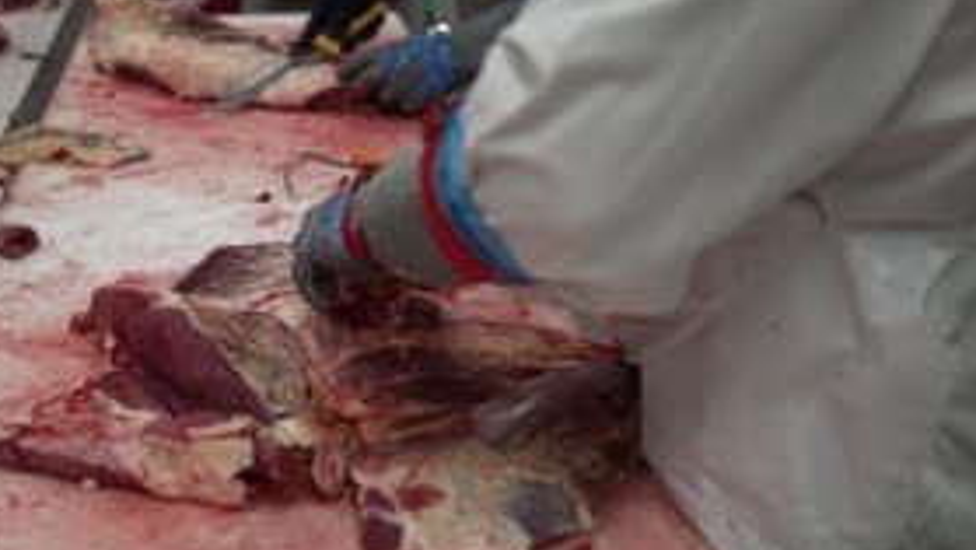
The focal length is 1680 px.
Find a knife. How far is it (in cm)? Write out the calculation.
Position in the image: (299, 61)
Edges: (211, 113), (386, 8)
Apparent size = sqrt((386 - 211)^2 + (113 - 8)^2) = 204 px
Actual size: about 26.3 cm
Depth = focal length * actual size / apparent size = 1680 * 26.3 / 204 = 216.6 cm
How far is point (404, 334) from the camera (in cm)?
146.5
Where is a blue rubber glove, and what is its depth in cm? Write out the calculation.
Position in the image: (411, 71)
Edges: (344, 78), (474, 68)
Apparent size = sqrt((474 - 344)^2 + (78 - 68)^2) = 130 px
Actual size: about 15.5 cm
Depth = focal length * actual size / apparent size = 1680 * 15.5 / 130 = 200.3 cm
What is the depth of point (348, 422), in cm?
139.2
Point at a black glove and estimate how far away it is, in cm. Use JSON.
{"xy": [351, 1], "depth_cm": 222.0}
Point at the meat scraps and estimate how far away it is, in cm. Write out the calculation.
Position in the image: (341, 408)
Edges: (47, 401), (634, 443)
Apparent size = sqrt((634 - 47)^2 + (443 - 401)^2) = 589 px
Actual size: about 48.5 cm
Depth = focal length * actual size / apparent size = 1680 * 48.5 / 589 = 138.3 cm
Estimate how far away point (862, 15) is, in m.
1.166
